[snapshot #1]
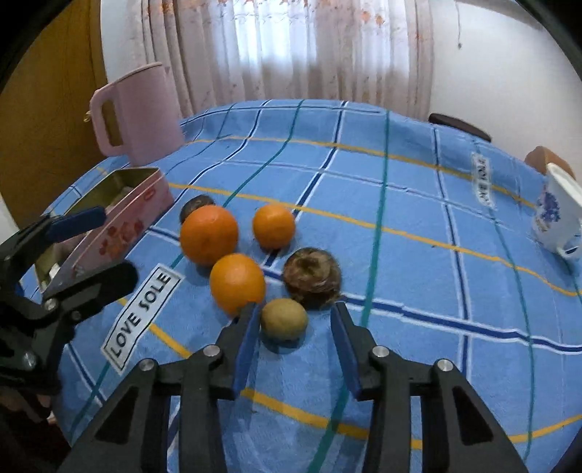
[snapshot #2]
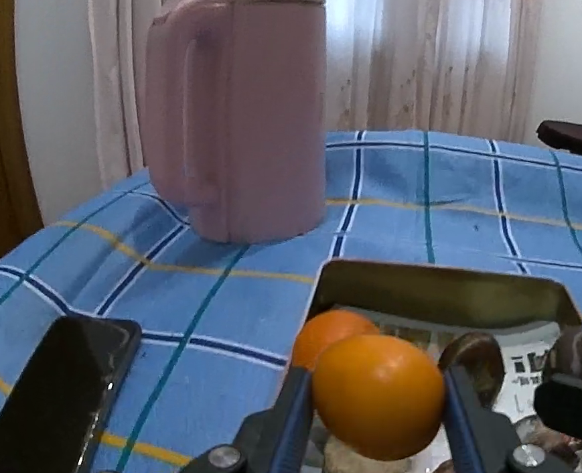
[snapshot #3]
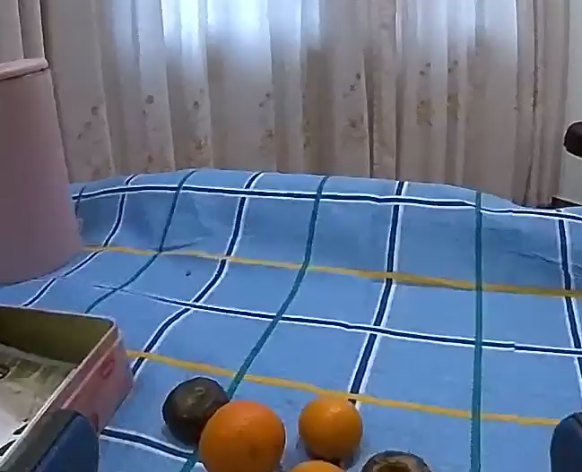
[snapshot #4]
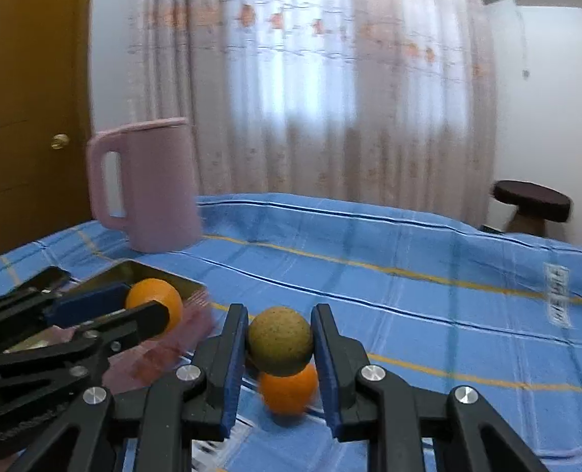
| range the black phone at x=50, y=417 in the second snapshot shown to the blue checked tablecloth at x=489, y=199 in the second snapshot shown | 42.3 cm |
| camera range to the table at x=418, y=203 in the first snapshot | 20.9 cm |
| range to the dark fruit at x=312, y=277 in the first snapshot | 13.4 cm |
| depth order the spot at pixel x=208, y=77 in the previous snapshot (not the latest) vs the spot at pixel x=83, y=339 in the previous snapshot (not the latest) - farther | the spot at pixel x=208, y=77 in the previous snapshot (not the latest) |
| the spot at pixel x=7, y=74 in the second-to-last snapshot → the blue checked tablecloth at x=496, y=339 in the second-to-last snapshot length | 48.4 cm |
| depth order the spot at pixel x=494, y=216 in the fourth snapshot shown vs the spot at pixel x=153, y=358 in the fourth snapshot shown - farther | the spot at pixel x=494, y=216 in the fourth snapshot shown |
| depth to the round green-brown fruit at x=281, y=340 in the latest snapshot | 10.3 cm |
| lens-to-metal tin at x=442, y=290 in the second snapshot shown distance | 22.9 cm |
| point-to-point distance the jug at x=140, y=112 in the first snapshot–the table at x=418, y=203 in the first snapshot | 49.4 cm |
